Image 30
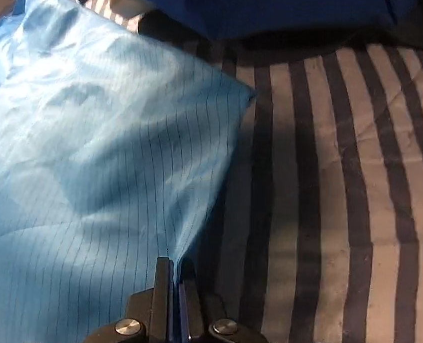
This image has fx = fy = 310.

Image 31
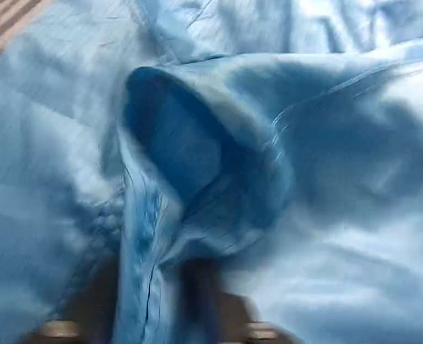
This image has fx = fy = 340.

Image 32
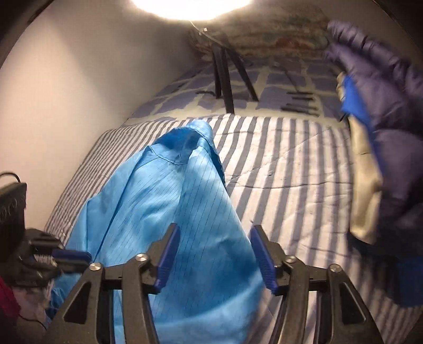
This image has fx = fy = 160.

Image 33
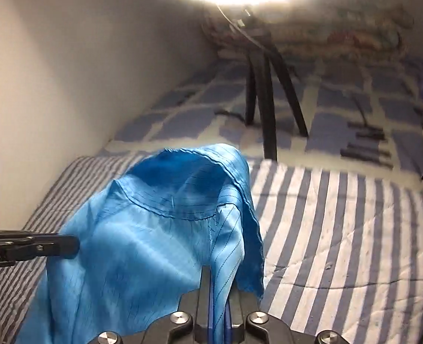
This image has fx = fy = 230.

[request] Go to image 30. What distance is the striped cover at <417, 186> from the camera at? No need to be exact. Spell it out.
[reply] One hundred seventeen millimetres
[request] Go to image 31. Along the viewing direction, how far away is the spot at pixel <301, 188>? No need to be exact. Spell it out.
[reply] One hundred thirty-three millimetres
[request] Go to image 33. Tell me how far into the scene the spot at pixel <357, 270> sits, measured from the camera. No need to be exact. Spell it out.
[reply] One hundred forty-six millimetres
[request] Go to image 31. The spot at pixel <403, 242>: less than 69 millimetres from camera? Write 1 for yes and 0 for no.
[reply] 0
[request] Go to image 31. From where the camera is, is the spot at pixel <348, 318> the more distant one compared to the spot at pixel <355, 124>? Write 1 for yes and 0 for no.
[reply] 0
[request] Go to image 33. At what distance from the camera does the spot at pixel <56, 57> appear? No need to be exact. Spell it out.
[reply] Three hundred fifty millimetres
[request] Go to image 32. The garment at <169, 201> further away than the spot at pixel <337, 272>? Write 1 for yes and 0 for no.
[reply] 1
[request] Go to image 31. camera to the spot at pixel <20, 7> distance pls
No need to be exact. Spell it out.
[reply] Two hundred eleven millimetres
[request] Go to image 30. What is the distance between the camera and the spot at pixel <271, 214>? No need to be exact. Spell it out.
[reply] One hundred thirty-one millimetres
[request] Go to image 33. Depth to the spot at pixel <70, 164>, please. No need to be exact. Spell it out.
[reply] Four hundred thirty-two millimetres
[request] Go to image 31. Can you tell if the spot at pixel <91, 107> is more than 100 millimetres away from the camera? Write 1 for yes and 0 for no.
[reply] 1
